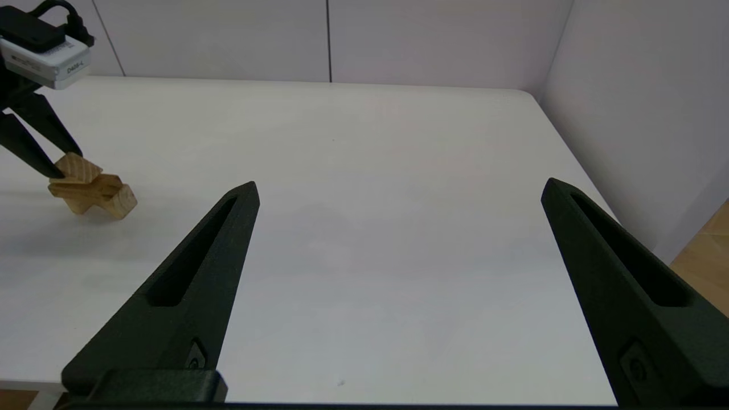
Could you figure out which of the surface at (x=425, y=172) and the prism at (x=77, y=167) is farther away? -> the surface at (x=425, y=172)
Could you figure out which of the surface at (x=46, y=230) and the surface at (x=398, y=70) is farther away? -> the surface at (x=398, y=70)
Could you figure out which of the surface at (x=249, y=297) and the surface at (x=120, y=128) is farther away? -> the surface at (x=120, y=128)
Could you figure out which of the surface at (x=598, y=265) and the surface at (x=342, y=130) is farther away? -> the surface at (x=342, y=130)
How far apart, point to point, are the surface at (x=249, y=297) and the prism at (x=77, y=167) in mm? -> 246 mm
